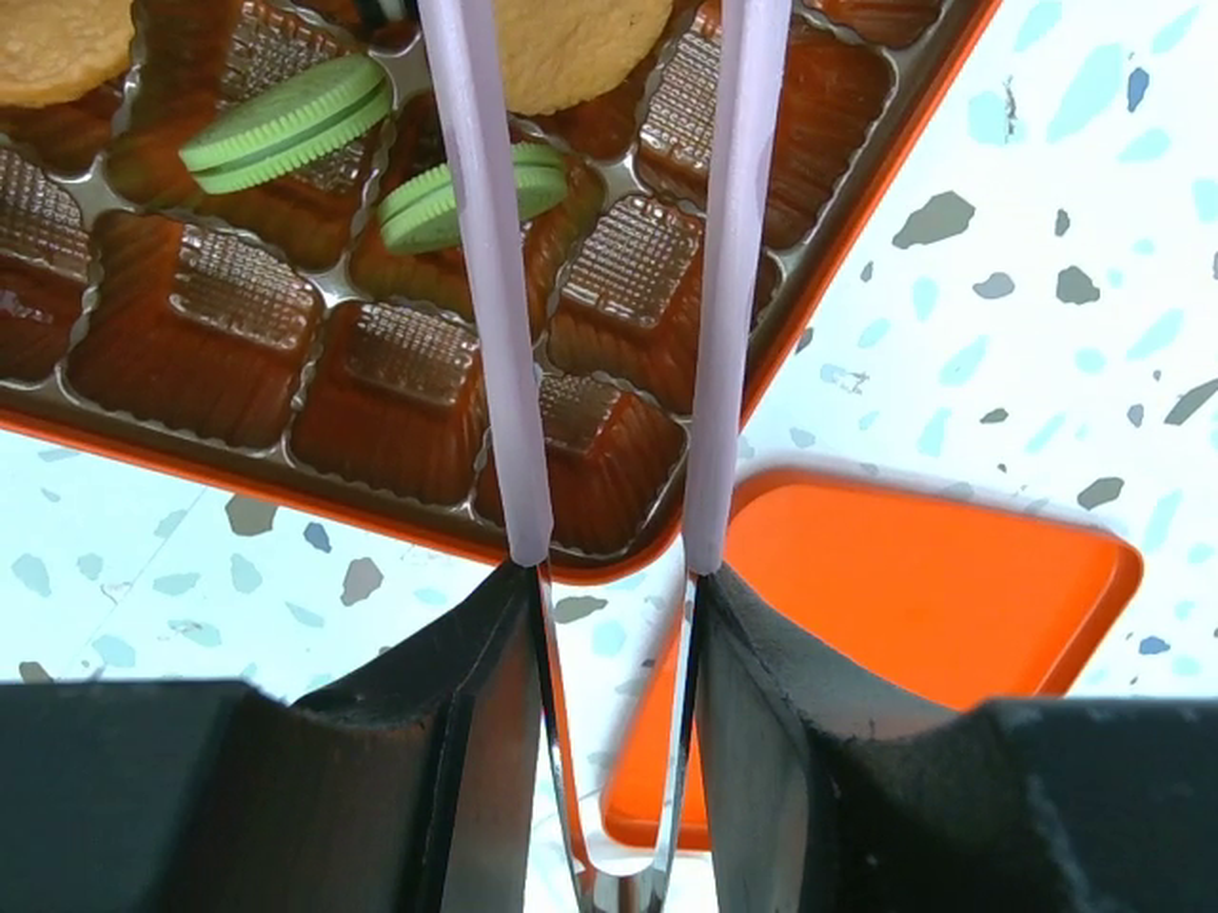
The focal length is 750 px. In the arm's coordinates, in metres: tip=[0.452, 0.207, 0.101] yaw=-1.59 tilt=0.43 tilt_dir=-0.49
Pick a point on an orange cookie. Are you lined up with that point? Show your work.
Orange cookie: pixel (65, 46)
Spot straight below the gripper: (562, 398)
Offset right in the picture ≈ -0.092 m
Offset up in the picture ≈ 0.090 m
Picture right, in the arm's axes = (cos(yaw), sin(yaw)) = (cos(-1.59), sin(-1.59)) = (-0.019, -1.000)
Picture up, in the arm's axes = (-sin(yaw), cos(yaw)) = (1.000, -0.019)
Move = offset right * picture right + offset up * picture up = -0.092 * (-0.019, -1.000) + 0.090 * (1.000, -0.019) = (0.092, 0.090) m
Goal = tip + move = (0.452, 0.207) + (0.092, 0.090) = (0.544, 0.297) m
Distance to move = sqrt(0.092^2 + 0.090^2) = 0.129 m
Lined up (within 0.02 m)? 0.129 >= 0.02, so no
